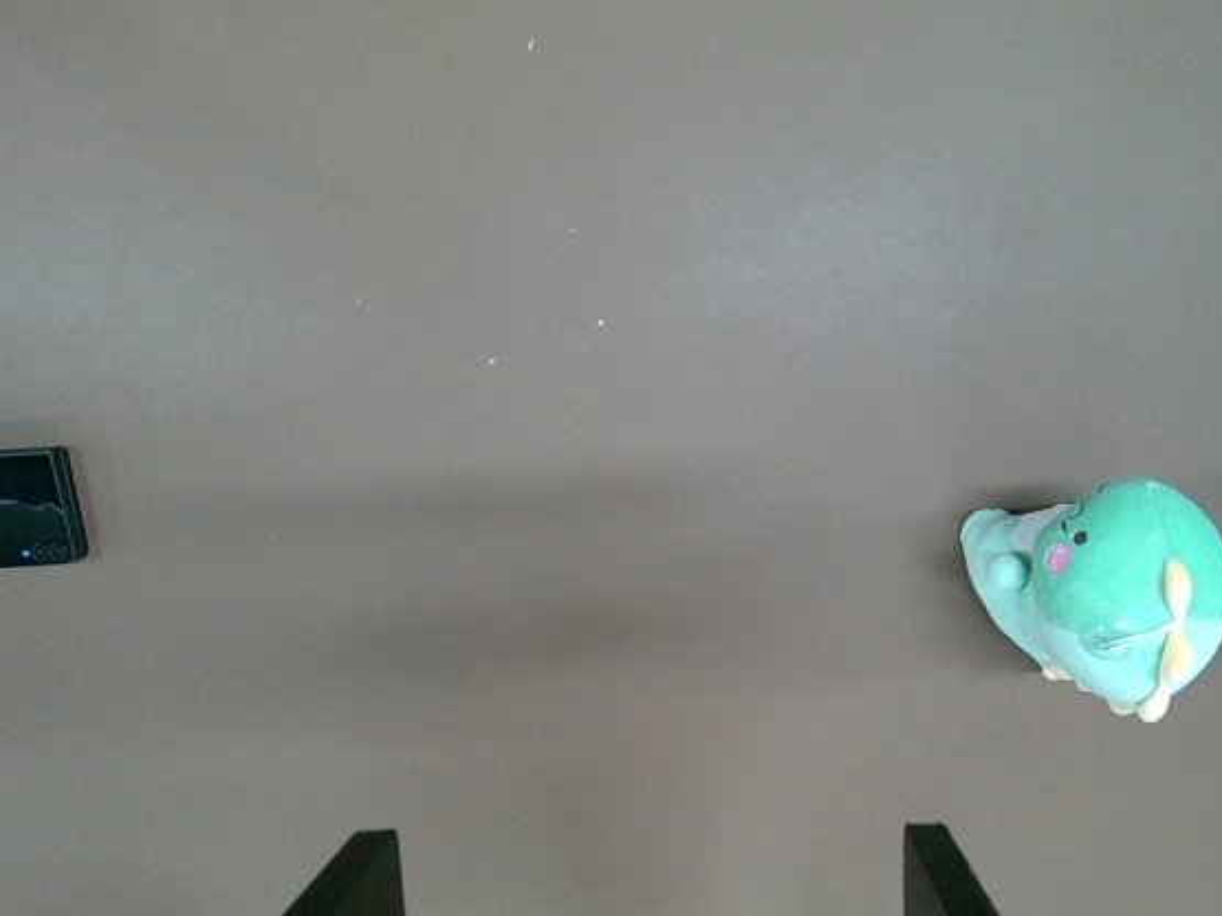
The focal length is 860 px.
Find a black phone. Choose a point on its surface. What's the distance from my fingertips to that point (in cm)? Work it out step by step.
Where the fingertips would meet: pixel (653, 842), depth: about 16.4 cm
Black phone: pixel (40, 518), depth: about 60.0 cm
Forward = object depth - fingertip depth = 60.0 - 16.4 = 43.6 cm
Right of the fingertips: about -46.5 cm
Down from the fingertips: about -6.9 cm
Total distance = sqrt(forward^2 + right^2 + down^2) = sqrt(43.6^2 + (-46.5)^2 + (-6.9)^2) = 64.1 cm
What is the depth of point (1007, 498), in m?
0.609
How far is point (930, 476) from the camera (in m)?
0.606
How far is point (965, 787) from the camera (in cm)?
65.9
